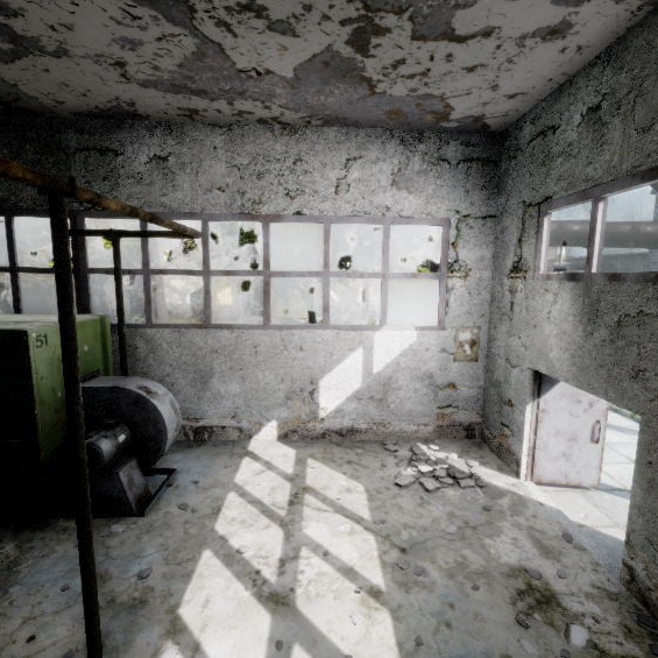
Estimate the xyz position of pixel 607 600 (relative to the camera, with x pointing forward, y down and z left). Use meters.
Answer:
(4.40, 3.25, -3.34)

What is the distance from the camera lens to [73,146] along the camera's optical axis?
7.77m

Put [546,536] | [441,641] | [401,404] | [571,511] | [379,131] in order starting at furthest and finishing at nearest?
[401,404]
[379,131]
[571,511]
[546,536]
[441,641]

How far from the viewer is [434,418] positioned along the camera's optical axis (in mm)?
8725

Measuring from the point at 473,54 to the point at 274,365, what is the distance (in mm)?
6588

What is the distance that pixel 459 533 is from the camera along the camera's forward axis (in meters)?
5.55

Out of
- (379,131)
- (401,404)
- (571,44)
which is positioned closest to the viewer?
(571,44)

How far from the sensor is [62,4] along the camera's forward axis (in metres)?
4.42

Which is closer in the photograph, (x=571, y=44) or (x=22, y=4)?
(x=22, y=4)

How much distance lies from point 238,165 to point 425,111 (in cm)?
390

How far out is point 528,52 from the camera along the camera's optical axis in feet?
16.7

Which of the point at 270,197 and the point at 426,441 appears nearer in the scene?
the point at 270,197

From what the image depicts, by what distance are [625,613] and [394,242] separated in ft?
38.4

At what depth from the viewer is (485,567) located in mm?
4907

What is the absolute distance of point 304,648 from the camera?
3.86 m

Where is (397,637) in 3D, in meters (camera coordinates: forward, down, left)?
(3.96, 3.28, -0.73)

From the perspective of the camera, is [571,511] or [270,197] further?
[270,197]

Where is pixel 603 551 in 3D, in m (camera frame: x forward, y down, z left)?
(5.33, 3.23, -3.99)

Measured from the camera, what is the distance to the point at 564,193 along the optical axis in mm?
5782

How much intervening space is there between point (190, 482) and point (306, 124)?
7.40 metres

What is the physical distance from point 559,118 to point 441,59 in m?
2.23

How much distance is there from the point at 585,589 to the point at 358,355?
534cm

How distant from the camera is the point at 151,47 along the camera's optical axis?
5.20 meters
